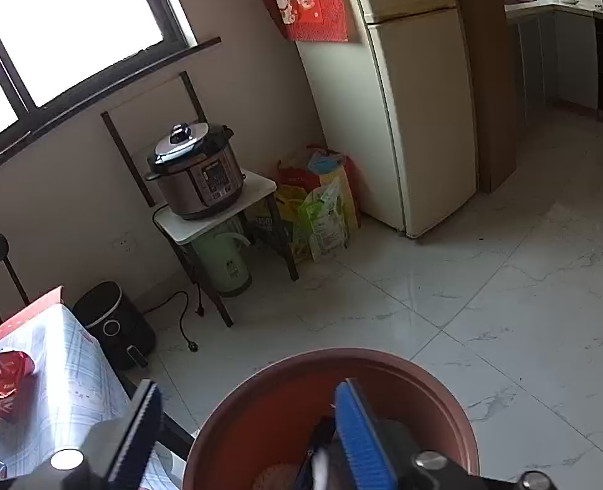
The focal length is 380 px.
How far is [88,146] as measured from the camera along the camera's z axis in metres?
1.22

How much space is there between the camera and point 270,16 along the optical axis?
1414 millimetres

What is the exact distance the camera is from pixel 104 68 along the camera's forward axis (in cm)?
126.6

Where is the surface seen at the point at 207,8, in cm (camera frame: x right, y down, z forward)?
(-32.8, -94.3, 127.2)

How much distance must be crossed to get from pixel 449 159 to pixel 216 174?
0.91 m

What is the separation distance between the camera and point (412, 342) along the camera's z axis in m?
1.17

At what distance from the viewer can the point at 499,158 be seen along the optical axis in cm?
160.6

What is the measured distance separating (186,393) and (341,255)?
2.676 ft

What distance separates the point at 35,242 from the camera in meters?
1.20

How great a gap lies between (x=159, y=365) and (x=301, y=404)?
1.14 meters

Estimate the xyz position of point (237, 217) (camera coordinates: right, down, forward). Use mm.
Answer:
(-254, -110, 1529)

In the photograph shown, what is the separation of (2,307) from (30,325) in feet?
3.32

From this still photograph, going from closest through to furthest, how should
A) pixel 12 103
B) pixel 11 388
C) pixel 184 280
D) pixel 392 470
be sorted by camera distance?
pixel 392 470 → pixel 11 388 → pixel 12 103 → pixel 184 280

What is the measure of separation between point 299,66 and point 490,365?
1.39 m

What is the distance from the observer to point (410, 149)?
129.4cm

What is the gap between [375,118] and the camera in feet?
4.25

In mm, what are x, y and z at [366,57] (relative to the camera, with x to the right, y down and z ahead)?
(229, -614, 1144)

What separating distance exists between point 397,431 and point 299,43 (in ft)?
5.00

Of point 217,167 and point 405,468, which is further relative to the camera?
point 217,167

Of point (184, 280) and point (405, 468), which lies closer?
point (405, 468)

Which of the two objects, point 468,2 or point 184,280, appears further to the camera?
point 184,280

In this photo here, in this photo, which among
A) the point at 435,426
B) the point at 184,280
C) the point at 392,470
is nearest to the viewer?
the point at 392,470

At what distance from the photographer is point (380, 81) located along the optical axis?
1.16 m
